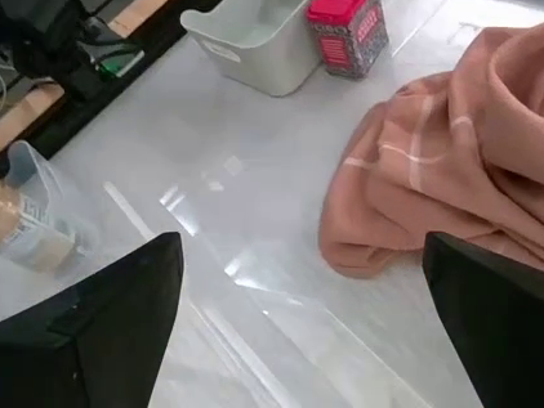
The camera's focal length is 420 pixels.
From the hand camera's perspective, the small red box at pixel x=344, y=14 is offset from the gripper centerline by 6.1 cm up.
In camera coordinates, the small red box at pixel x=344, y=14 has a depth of 36.7 cm.
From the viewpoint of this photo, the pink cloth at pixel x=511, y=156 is 23.3 cm away.
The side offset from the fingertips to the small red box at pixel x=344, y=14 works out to 5.5 cm right.
